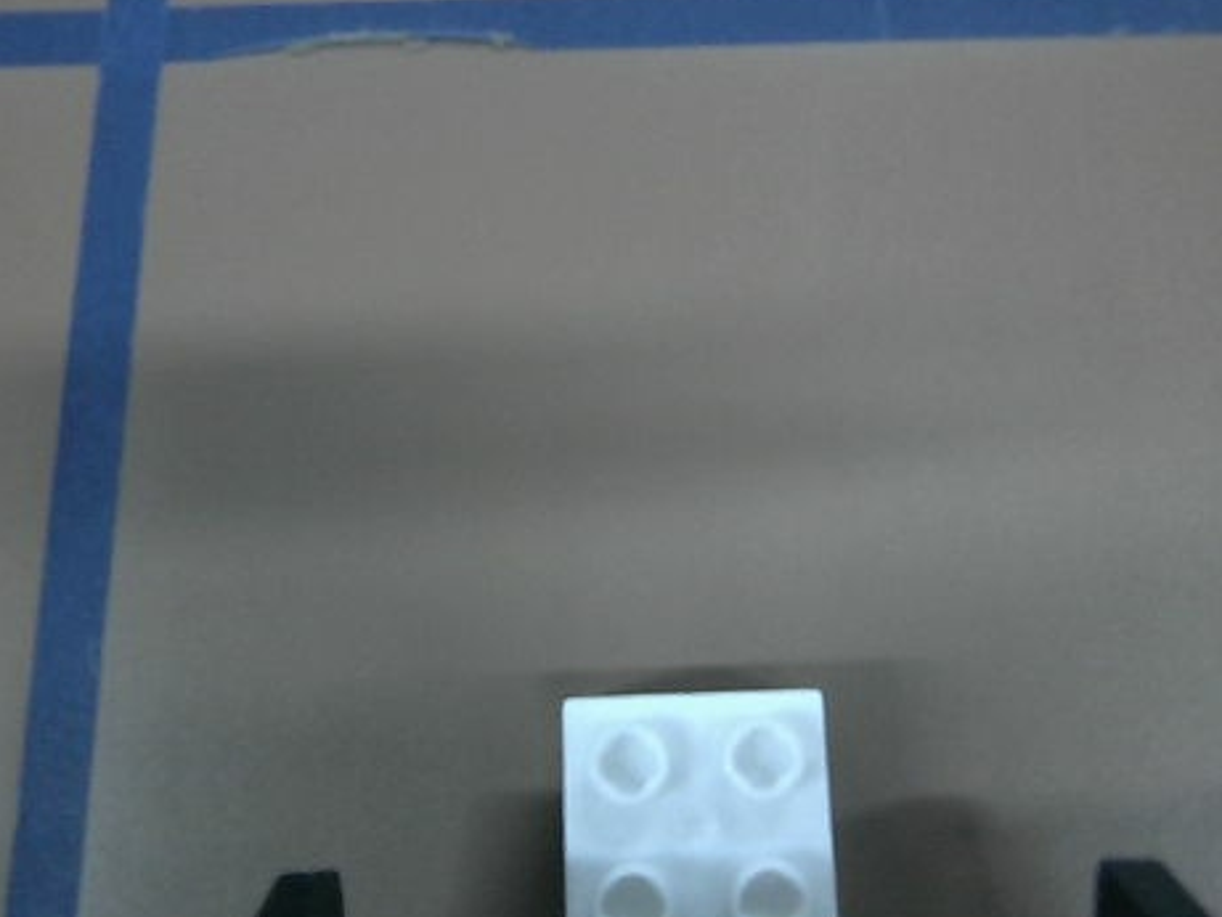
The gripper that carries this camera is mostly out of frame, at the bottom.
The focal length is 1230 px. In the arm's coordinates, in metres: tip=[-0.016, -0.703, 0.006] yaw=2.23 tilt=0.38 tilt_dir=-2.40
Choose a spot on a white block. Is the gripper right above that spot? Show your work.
White block: pixel (695, 793)
Going straight down, the gripper lands at: (712, 893)
Gap right in the picture ~ -0.002 m
Gap up in the picture ~ 0.013 m
Picture right, in the arm's axes = (cos(yaw), sin(yaw)) = (cos(2.23), sin(2.23)) = (-0.612, 0.790)
Picture up, in the arm's axes = (-sin(yaw), cos(yaw)) = (-0.790, -0.612)
Move = gap right * picture right + gap up * picture up = -0.002 * (-0.612, 0.790) + 0.013 * (-0.790, -0.612) = (-0.009, -0.010) m
New position = tip + move = (-0.016, -0.703) + (-0.009, -0.010) = (-0.025, -0.713) m
Length of the move = sqrt((-0.009)**2 + (-0.010)**2) = 0.013 m
Lined up (within 0.02 m)? 0.013 < 0.02, so yes
